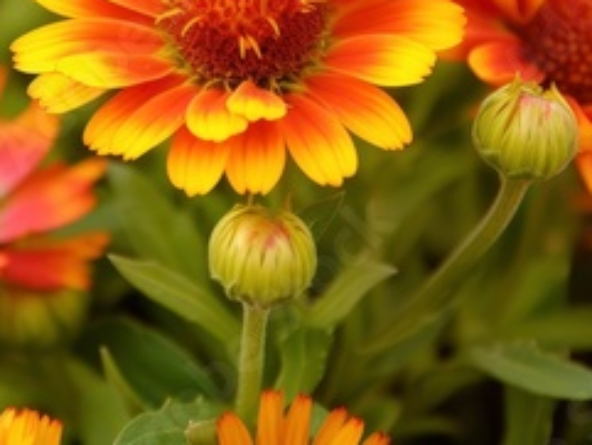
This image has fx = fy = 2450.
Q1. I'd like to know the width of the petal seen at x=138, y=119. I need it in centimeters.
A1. 0.9 centimeters or so.

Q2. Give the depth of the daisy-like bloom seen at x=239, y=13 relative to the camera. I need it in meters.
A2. Roughly 0.358 meters.

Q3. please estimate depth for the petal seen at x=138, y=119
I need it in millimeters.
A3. The depth is 342 millimeters.

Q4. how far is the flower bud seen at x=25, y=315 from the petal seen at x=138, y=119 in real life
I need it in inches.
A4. About 2.2 inches apart.

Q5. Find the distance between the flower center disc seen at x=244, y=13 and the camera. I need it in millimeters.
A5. Depth: 357 millimeters.

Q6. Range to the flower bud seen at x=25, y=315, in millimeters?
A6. Estimated at 383 millimeters.

